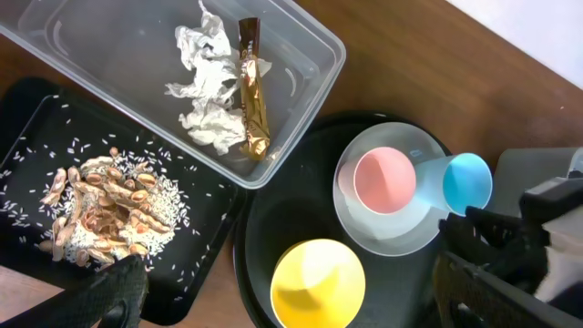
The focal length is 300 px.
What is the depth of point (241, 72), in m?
0.348
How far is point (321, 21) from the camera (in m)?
0.419
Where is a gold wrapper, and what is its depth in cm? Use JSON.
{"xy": [253, 91], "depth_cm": 34.7}
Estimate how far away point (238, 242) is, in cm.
37.1
